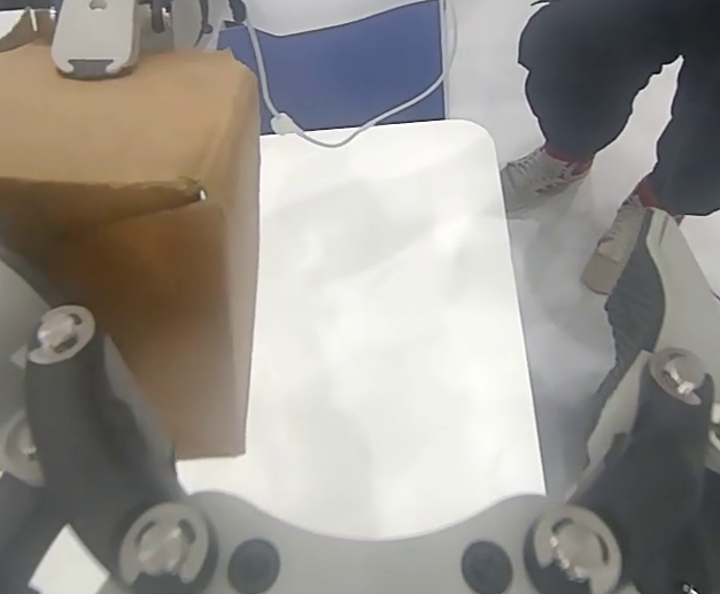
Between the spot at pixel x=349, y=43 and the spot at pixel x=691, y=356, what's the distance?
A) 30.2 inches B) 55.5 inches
A)
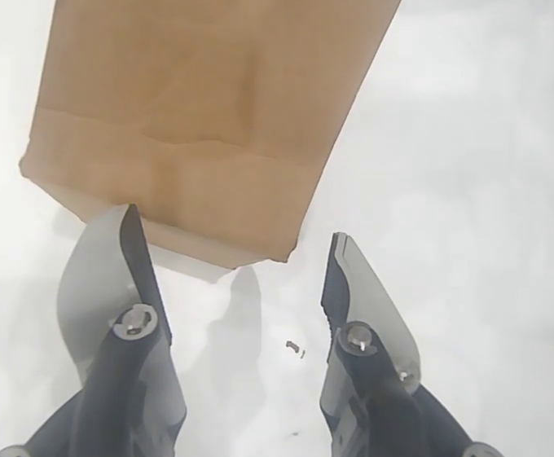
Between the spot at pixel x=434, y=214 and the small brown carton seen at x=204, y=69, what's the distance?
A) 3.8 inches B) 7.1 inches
B)
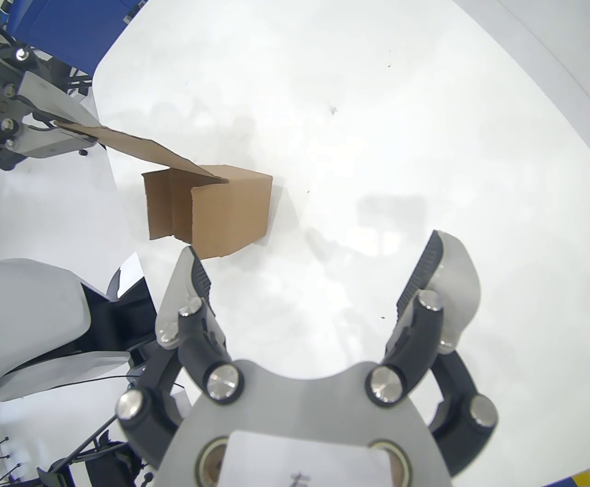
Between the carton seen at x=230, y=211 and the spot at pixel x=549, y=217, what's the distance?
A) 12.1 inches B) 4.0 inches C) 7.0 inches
A)
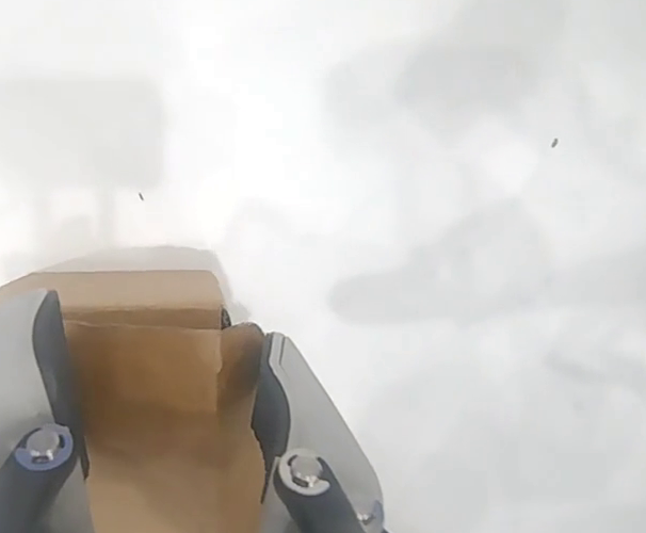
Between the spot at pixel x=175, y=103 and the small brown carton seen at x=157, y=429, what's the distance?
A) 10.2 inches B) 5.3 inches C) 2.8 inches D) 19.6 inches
B)
